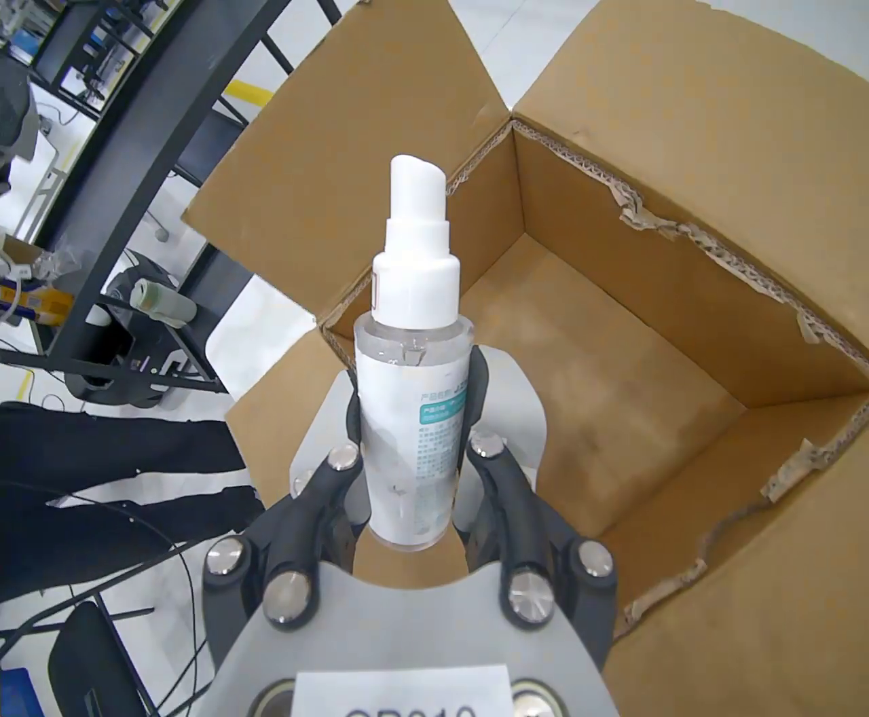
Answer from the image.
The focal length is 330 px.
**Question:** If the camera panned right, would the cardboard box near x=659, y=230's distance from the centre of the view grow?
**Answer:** No.

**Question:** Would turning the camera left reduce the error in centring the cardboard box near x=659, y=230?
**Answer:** No.

